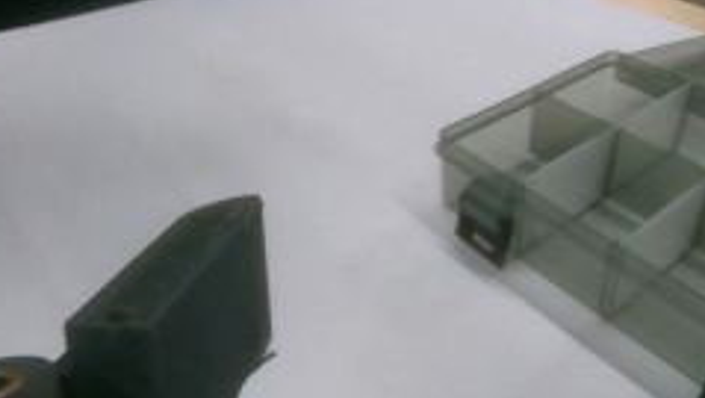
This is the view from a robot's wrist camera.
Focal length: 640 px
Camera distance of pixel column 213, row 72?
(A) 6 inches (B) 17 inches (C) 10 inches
B
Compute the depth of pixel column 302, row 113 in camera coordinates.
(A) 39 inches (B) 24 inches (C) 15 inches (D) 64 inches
C
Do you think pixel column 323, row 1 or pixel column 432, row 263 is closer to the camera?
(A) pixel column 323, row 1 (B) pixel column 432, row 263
B
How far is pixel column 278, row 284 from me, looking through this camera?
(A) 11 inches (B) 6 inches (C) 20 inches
A
